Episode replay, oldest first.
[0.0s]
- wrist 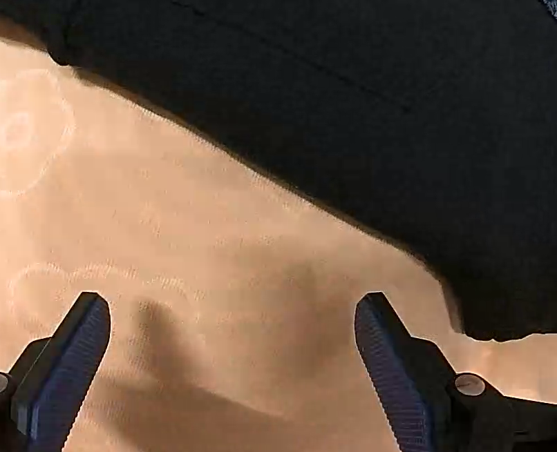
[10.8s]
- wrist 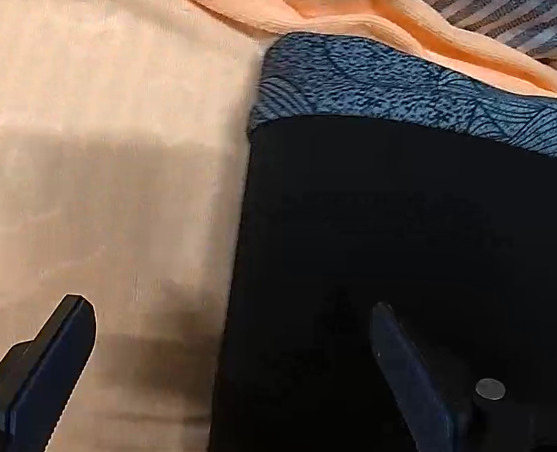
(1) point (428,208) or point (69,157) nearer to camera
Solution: point (428,208)
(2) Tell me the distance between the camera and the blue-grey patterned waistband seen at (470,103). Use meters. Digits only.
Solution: 0.145
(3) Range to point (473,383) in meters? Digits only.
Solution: 0.080
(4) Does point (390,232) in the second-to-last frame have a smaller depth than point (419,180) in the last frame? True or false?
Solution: false
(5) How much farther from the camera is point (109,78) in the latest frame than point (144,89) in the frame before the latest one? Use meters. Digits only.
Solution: 0.022
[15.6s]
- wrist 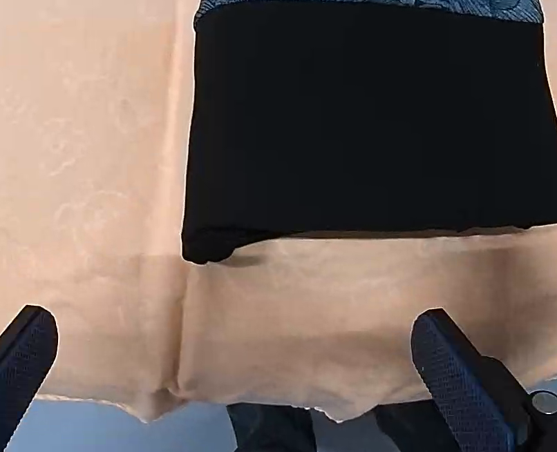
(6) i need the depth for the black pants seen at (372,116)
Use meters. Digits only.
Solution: 0.254
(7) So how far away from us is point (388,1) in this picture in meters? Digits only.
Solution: 0.261
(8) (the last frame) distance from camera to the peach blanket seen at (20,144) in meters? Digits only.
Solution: 0.318
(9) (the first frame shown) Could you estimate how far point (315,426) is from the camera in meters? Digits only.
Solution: 0.165
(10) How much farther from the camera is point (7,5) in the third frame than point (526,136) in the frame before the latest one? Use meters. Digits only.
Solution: 0.184
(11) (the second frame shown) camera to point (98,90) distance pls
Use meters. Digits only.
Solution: 0.162
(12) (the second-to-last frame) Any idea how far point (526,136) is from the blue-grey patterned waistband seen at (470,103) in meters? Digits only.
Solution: 0.028
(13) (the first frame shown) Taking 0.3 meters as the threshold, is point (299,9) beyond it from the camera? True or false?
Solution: false
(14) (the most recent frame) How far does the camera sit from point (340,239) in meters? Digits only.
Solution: 0.312
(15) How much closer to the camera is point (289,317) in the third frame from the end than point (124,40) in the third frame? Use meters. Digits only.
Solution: 0.178
